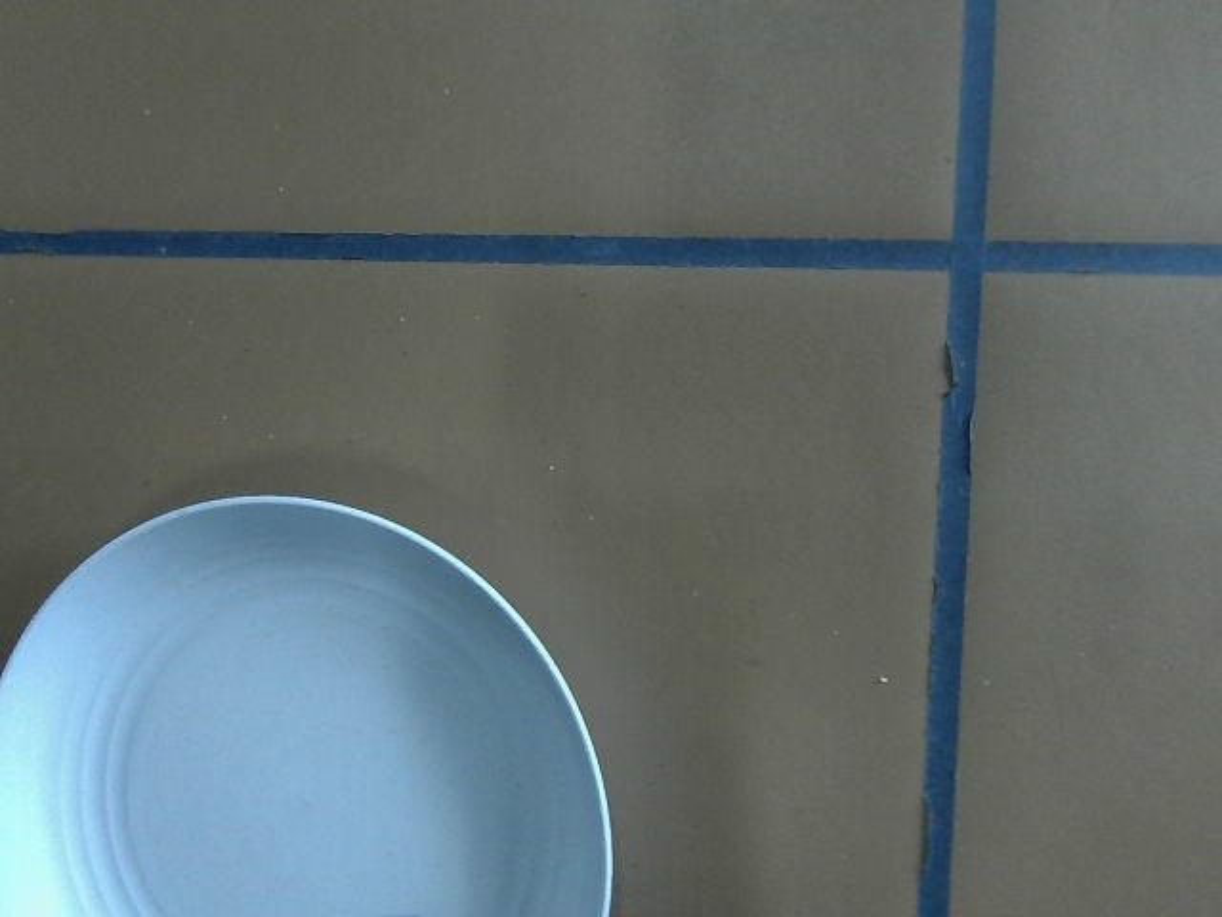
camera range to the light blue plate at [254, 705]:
32.2 cm
